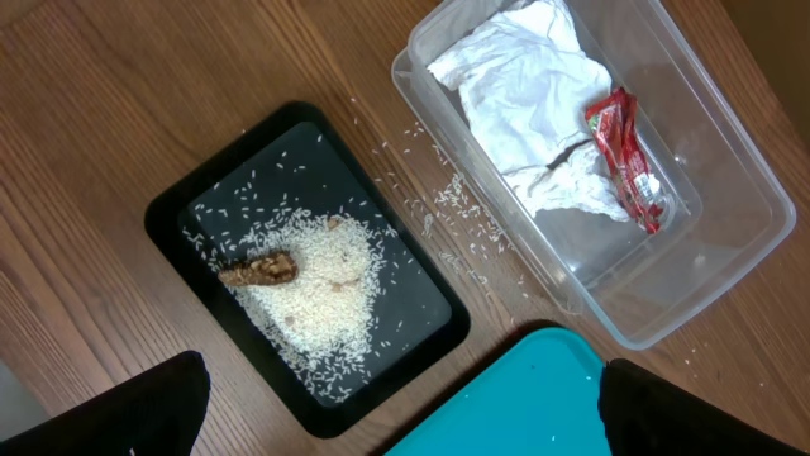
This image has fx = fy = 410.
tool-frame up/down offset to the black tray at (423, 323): down 0.196 meters
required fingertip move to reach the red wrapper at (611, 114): right 0.190 meters / up 0.001 meters / forward 0.320 meters
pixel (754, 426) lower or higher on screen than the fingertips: lower
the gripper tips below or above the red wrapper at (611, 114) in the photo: below
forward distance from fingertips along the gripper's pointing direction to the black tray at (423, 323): 0.261 meters
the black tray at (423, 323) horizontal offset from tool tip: right 0.015 meters
